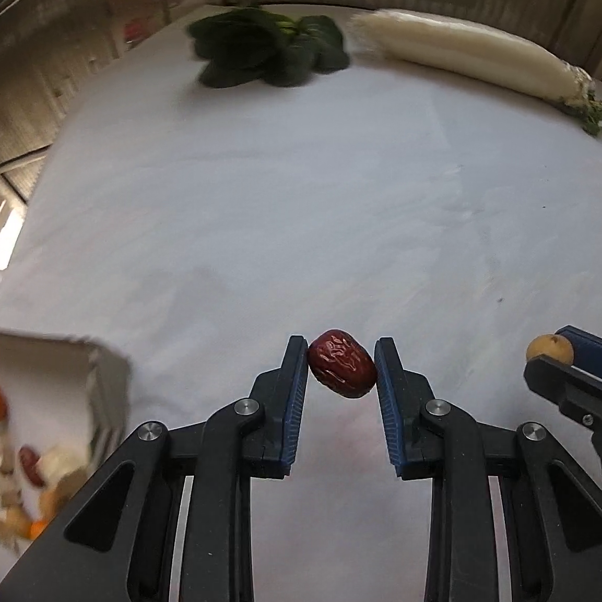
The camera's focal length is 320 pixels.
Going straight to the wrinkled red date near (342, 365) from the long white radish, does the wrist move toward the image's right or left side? left
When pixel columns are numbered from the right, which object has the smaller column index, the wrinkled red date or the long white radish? the long white radish
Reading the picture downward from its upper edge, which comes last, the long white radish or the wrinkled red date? the wrinkled red date
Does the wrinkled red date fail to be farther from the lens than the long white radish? yes
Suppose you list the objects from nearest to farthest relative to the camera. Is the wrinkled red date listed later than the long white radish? no
